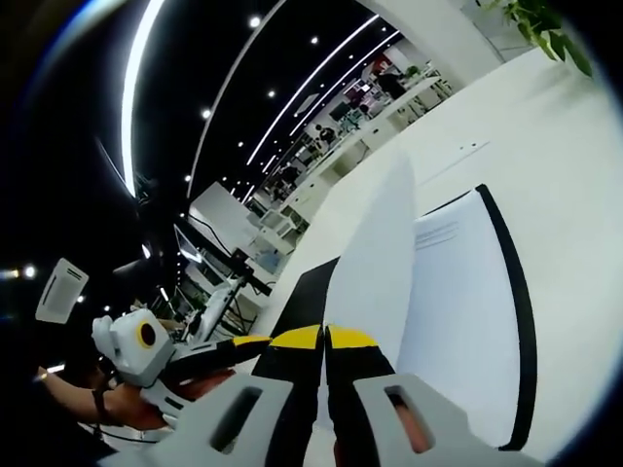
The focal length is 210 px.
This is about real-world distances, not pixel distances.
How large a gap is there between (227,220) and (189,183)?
125.2 centimetres

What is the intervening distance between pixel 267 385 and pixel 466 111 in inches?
28.65

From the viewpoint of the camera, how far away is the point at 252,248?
445.5cm

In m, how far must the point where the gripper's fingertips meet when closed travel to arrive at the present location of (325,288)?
0.290

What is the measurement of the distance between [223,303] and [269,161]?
19.267 ft

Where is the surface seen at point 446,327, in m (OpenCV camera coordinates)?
(0.116, 0.082, 0.149)

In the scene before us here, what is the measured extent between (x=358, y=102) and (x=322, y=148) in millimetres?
1695

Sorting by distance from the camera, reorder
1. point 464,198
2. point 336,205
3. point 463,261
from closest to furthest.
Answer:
point 463,261, point 464,198, point 336,205

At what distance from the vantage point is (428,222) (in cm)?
27.6

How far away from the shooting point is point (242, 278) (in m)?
0.621

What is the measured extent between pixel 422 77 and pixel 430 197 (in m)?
5.045

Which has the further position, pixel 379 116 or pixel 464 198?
pixel 379 116

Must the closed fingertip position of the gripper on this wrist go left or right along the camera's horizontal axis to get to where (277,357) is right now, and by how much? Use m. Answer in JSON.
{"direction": "left", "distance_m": 0.021}

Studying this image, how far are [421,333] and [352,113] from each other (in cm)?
594.5

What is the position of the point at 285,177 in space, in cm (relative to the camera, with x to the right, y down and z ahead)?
(-85.5, -155.9, 509.9)

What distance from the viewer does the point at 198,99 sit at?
7.277ft

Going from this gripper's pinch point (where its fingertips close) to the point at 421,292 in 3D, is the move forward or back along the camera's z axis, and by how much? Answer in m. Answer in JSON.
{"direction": "forward", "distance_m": 0.079}

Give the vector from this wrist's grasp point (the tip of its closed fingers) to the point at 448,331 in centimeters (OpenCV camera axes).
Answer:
(11.2, 2.2, 1.9)

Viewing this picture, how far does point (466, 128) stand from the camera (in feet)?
1.170

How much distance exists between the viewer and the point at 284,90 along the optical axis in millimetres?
3920

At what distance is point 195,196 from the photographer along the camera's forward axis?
14.583 ft

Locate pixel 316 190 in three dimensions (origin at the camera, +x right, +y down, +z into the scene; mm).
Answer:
(-28, -636, 2684)

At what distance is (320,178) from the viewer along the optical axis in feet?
8.507

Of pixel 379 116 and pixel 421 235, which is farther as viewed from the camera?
pixel 379 116

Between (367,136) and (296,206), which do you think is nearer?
(367,136)

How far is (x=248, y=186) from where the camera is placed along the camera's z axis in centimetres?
567.3

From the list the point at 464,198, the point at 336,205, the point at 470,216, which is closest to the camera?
the point at 470,216
